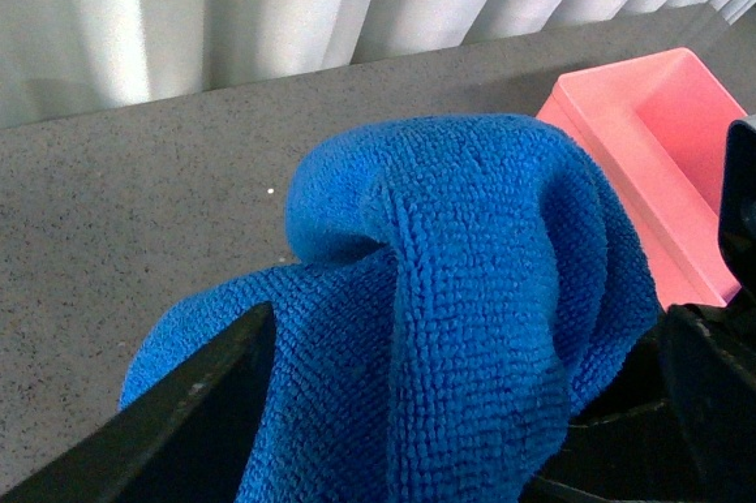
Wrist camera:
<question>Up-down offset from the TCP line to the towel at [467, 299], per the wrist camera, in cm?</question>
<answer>up by 1.4 cm</answer>
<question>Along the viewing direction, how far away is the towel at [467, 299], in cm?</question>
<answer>roughly 8.7 cm</answer>
